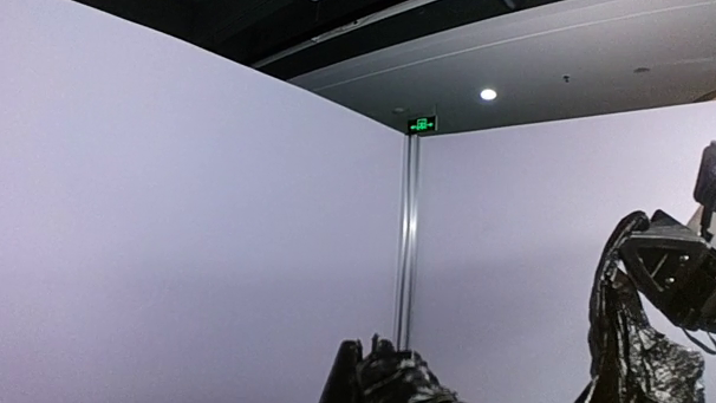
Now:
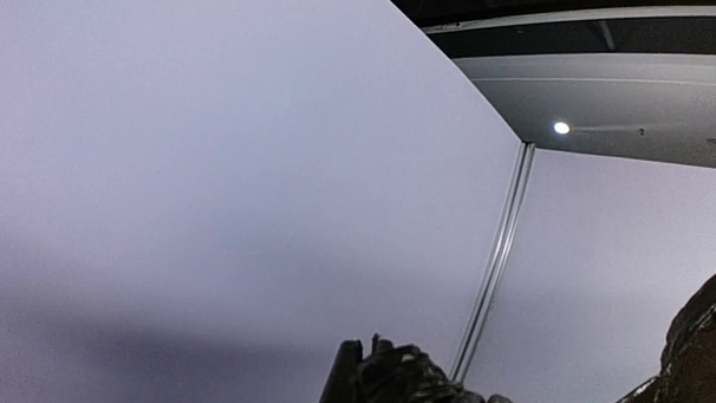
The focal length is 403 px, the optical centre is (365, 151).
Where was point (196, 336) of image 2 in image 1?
[113, 387]
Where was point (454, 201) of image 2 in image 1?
[335, 211]
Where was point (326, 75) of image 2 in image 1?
[160, 137]
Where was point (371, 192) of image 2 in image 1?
[237, 227]
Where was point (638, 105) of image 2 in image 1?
[555, 55]
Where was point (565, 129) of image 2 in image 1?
[491, 94]
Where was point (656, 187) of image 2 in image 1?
[545, 146]
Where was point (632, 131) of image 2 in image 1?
[557, 81]
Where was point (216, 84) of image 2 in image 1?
[64, 175]
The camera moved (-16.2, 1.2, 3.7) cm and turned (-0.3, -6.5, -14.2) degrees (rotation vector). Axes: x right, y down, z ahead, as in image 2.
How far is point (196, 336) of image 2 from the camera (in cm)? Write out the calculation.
In image 1: (113, 387)
Lens distortion: too large to triangulate
Estimated depth ~ 41.1 cm
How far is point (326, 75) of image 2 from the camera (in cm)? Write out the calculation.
In image 1: (160, 137)
Lens distortion: too large to triangulate
Estimated depth ~ 50.1 cm
